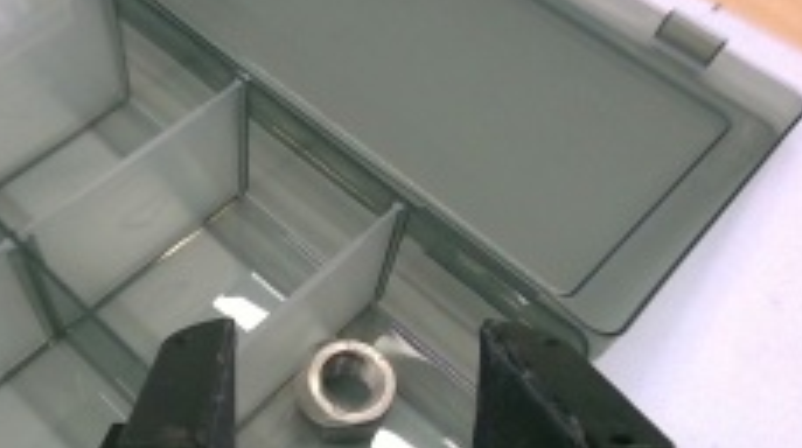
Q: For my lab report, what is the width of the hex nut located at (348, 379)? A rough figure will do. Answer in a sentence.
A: To grasp the hex nut located at (348, 379), the gripper must open about 2 centimetres.
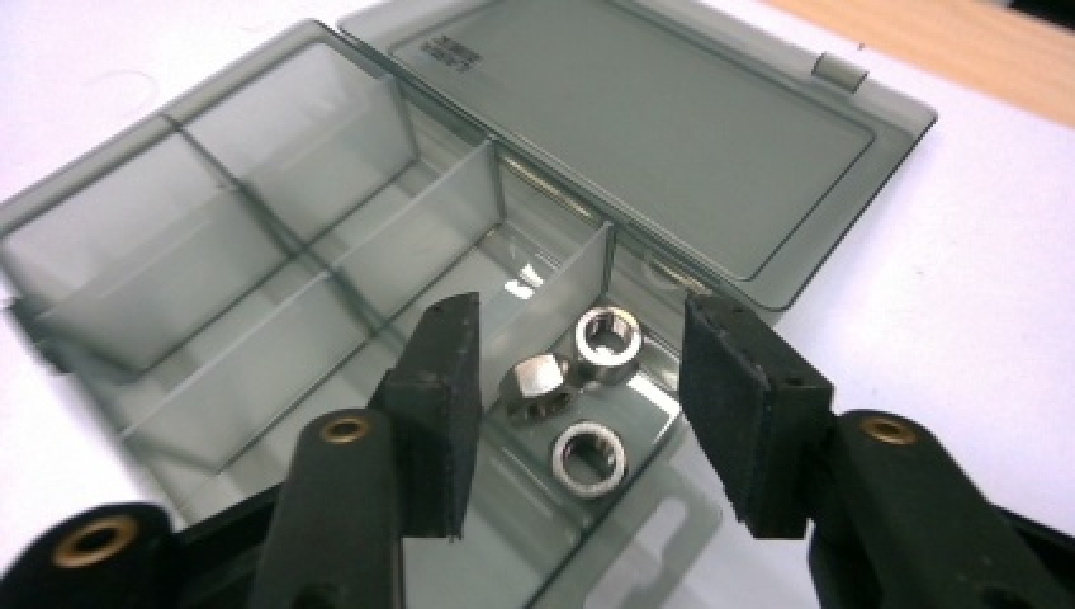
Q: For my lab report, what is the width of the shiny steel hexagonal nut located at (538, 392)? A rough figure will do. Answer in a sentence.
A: To grasp the shiny steel hexagonal nut located at (538, 392), the gripper must open about 2 centimetres.
